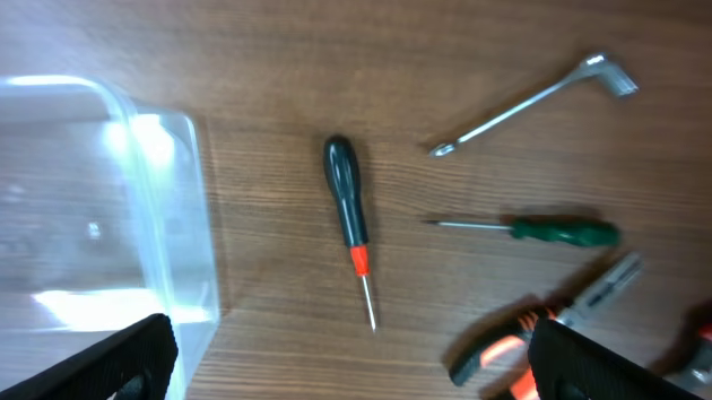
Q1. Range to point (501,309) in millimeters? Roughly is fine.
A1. 282 millimetres

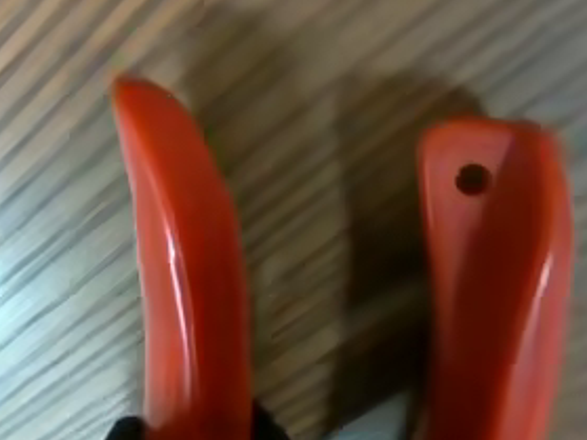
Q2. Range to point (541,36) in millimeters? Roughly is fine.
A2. 77 millimetres

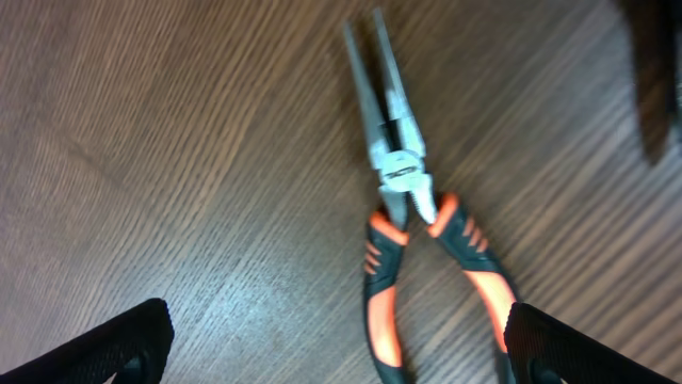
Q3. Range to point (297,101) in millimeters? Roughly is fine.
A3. 147 millimetres

